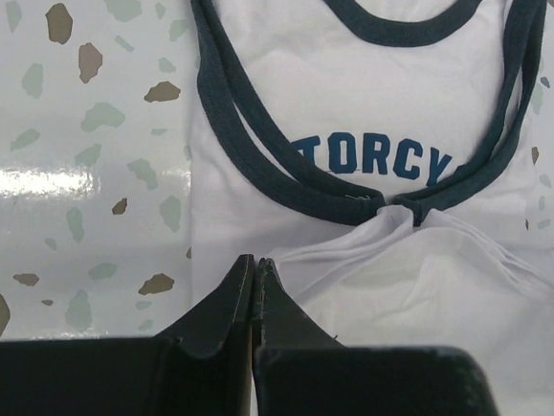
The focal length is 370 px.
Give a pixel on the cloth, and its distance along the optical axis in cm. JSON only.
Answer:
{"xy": [366, 95], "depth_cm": 24.1}

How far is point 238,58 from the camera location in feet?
0.710

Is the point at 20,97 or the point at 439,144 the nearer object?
the point at 20,97

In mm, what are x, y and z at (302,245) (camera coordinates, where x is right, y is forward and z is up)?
(16, 228, -23)

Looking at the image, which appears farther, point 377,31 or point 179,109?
point 377,31

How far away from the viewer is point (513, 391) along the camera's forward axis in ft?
0.845

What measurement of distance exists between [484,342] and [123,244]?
0.238 m

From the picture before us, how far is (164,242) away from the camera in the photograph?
0.682ft

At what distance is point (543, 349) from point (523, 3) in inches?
9.60

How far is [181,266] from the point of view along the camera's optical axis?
211 millimetres

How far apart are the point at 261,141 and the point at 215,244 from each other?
65 mm

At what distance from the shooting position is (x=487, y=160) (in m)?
0.264

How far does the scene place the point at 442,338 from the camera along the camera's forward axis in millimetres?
240

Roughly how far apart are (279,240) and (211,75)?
0.330 feet

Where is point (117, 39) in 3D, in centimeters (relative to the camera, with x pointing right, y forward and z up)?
(-8.6, 19.8, 9.1)

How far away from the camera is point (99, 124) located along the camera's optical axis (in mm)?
197

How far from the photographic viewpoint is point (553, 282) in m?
0.256

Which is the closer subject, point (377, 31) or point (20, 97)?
point (20, 97)
